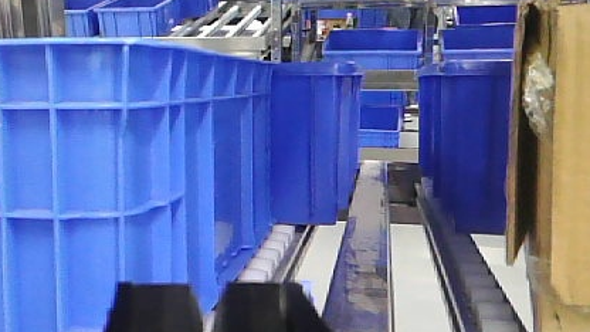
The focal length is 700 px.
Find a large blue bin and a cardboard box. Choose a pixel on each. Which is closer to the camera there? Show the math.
Large blue bin: at (464, 95), depth: about 69.4 cm
Cardboard box: at (583, 193), depth: about 37.7 cm
Compare the depths: 37.7 < 69.4
Closer to the camera: cardboard box
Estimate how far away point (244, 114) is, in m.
0.579
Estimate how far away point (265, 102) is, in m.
0.674
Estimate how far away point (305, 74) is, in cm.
71.5
